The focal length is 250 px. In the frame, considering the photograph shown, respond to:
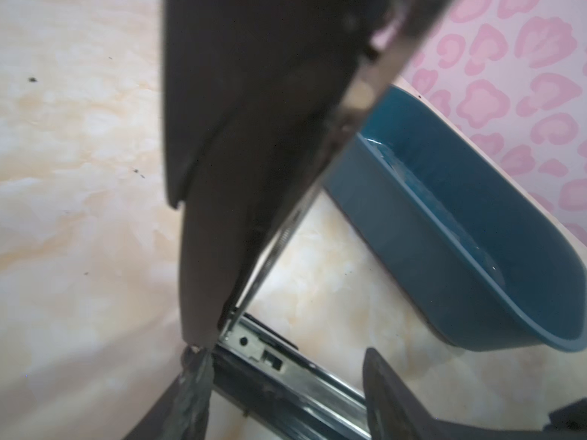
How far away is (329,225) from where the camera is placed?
0.724 feet

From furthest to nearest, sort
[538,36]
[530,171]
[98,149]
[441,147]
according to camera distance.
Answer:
[530,171], [538,36], [441,147], [98,149]

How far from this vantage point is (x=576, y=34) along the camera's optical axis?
42.8cm

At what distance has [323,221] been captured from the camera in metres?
0.22

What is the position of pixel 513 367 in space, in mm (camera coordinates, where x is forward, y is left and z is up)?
(218, -185, -116)

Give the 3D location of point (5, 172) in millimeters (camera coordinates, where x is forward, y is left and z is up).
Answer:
(137, 164, 25)

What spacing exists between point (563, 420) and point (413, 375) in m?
0.07

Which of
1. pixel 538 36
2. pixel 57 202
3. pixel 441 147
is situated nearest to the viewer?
pixel 57 202

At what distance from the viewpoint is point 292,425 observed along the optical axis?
116 mm

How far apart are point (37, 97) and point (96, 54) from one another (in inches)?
2.97

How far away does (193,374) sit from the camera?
3.08 inches

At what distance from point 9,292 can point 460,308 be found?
9.76 inches

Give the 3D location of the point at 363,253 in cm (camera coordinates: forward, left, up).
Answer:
(21.8, -5.9, -2.7)

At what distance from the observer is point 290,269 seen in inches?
7.10

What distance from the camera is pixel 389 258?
204 millimetres

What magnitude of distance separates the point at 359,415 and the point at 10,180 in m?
0.22

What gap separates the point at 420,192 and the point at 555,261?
128 mm

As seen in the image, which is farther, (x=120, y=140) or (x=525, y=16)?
(x=525, y=16)

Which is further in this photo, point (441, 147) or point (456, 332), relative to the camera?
point (441, 147)

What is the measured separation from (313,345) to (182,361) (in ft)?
0.25

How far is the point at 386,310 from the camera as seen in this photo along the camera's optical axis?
19.6cm

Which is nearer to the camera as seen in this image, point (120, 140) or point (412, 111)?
point (120, 140)

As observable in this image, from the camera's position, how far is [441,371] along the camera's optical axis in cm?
18.6
